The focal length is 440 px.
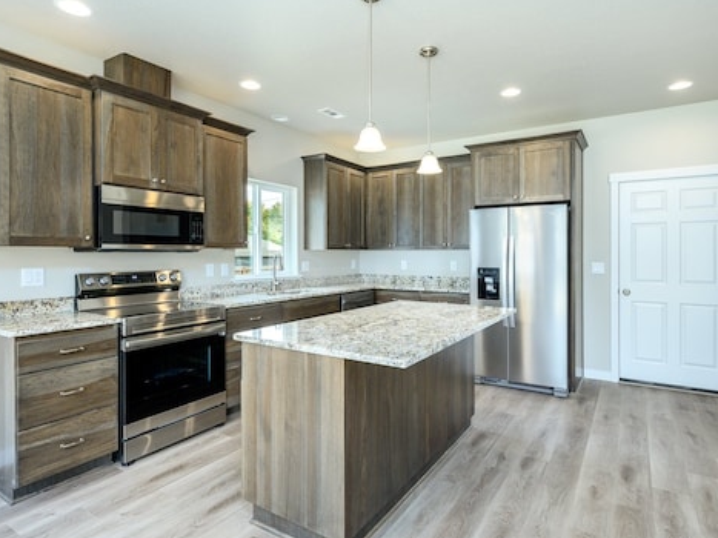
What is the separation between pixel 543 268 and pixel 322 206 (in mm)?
2514

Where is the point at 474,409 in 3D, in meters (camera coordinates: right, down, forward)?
(0.95, 1.15, 3.64)

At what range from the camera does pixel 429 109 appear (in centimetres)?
426

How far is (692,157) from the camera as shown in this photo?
13.3ft

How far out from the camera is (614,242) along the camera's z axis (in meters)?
4.47

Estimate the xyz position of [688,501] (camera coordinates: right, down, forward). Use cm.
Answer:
(179, 126, 239)

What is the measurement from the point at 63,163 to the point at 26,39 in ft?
2.97

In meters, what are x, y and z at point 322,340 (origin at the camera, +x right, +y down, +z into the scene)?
(-0.16, 0.31, 1.97)

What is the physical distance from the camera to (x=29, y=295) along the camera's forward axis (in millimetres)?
2960

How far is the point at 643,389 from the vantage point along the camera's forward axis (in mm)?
4282

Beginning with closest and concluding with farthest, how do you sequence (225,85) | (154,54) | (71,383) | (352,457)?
(352,457) < (71,383) < (154,54) < (225,85)

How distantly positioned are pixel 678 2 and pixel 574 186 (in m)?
2.01

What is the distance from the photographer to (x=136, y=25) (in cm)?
275

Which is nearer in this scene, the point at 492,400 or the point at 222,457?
the point at 222,457

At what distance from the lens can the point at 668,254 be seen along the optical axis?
422 cm

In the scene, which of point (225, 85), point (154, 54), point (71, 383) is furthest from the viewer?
point (225, 85)

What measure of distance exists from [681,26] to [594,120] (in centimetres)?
197

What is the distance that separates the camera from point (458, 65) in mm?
3264

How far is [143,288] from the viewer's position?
3546 millimetres

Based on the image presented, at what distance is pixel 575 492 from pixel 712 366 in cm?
265

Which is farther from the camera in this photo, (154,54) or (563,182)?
(563,182)

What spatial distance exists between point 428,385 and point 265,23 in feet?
8.08
